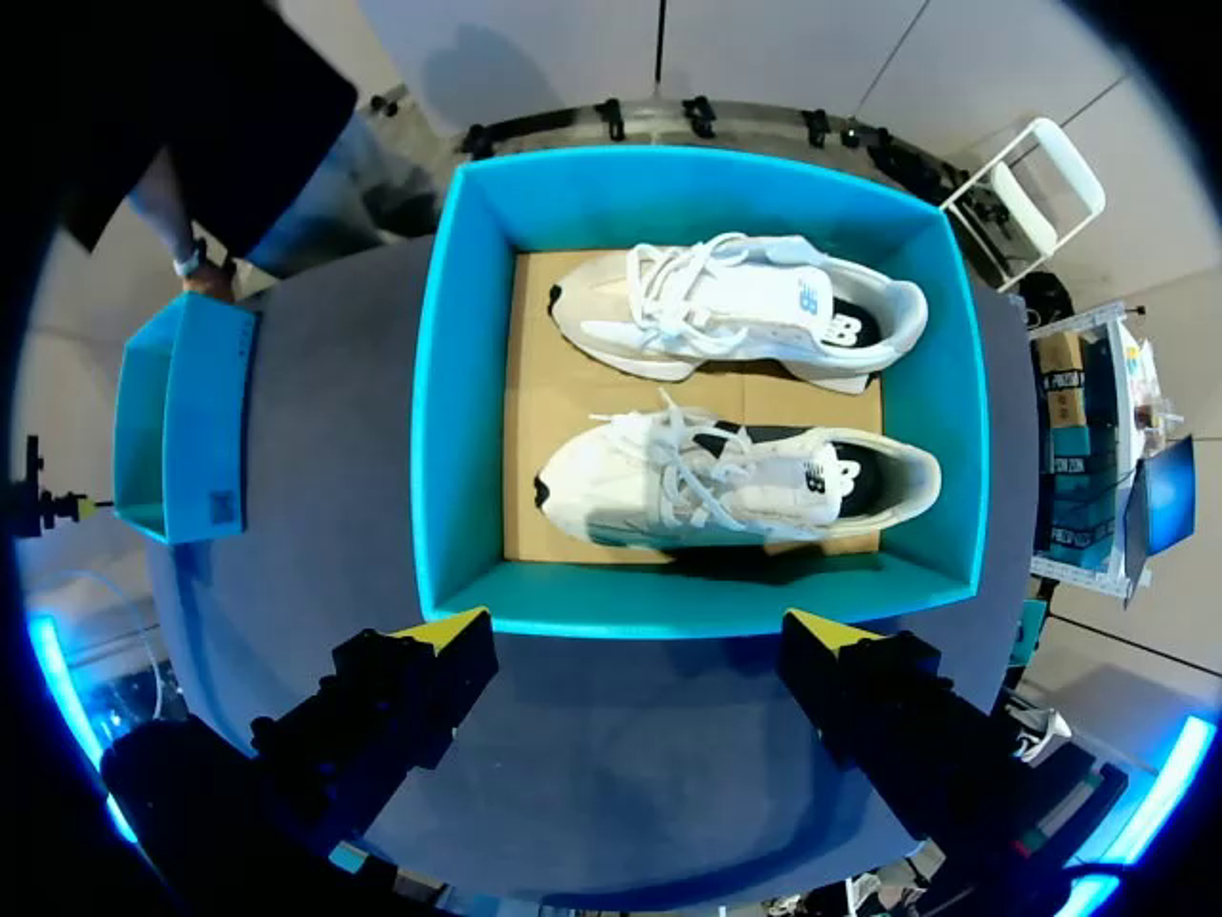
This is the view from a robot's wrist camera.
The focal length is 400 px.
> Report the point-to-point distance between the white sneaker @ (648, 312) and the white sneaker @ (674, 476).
Approximately 11.0 cm.
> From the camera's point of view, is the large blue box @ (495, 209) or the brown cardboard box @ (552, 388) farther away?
The brown cardboard box.
